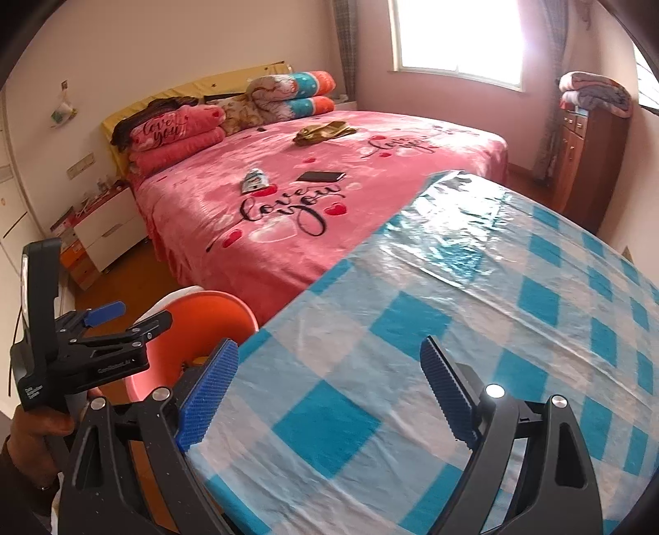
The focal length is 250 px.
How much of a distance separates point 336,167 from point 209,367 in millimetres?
791

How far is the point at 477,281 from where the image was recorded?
23.5cm

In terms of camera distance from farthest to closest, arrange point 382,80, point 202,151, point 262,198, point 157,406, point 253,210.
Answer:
1. point 382,80
2. point 202,151
3. point 262,198
4. point 253,210
5. point 157,406

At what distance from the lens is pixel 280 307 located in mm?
398

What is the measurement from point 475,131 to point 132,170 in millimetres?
2291

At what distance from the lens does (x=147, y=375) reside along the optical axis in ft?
0.956

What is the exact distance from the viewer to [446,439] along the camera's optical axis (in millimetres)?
136

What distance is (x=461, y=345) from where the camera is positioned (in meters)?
0.188

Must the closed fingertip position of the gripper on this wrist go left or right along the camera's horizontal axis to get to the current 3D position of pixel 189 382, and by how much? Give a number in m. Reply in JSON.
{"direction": "left", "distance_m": 0.053}

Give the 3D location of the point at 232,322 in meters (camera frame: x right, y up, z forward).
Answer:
(-0.164, -0.083, 0.391)

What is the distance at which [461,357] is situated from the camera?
0.180 meters

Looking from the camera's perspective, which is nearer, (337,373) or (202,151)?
(337,373)

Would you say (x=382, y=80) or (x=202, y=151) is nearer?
(x=202, y=151)

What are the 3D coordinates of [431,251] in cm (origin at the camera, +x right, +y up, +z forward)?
(11.3, 2.4, 27.1)

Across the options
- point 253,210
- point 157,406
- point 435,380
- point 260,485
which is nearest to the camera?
point 157,406

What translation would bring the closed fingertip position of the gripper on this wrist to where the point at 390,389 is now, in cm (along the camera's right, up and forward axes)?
(4.2, -4.9, 4.1)

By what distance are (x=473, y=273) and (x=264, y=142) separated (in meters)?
1.314

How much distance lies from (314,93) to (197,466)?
7.592ft

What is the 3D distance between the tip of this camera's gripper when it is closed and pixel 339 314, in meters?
0.093

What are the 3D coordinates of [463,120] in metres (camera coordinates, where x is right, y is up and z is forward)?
(1.363, 1.583, 2.022)

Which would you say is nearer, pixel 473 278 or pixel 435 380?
pixel 435 380

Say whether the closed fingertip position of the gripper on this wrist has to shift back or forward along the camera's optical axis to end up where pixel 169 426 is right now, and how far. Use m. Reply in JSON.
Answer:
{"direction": "back", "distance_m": 0.074}

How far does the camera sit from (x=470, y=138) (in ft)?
3.464

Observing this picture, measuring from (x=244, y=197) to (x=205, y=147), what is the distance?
3.635 feet

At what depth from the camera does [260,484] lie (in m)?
0.122

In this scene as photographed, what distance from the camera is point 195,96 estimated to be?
4.859 feet

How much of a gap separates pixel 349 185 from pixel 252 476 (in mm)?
657
